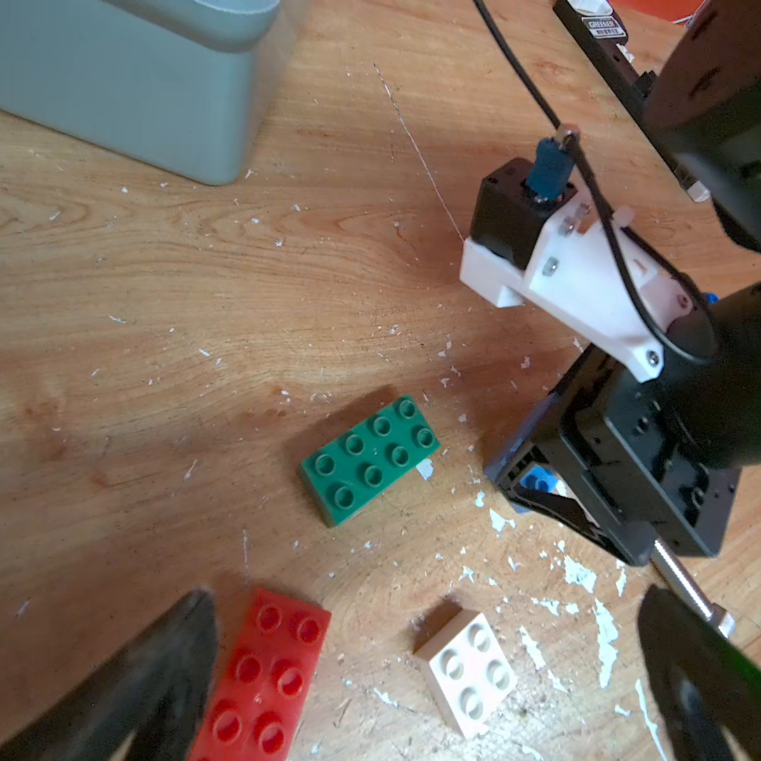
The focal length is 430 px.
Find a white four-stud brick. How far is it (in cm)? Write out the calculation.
Position in the image: (466, 669)
Edges: (431, 693), (504, 655)
Size in pixels = √((504 − 431)² + (693 − 655)²) = 82 px
Physical size ≈ 3.6 cm
Depth = focal length × physical size / size in pixels = 430 × 3.6 / 82 = 18.9 cm
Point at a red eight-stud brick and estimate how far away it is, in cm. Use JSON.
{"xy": [267, 673], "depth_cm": 15.9}
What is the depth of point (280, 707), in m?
0.157
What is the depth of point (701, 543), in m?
0.147
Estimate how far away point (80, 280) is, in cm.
19.8
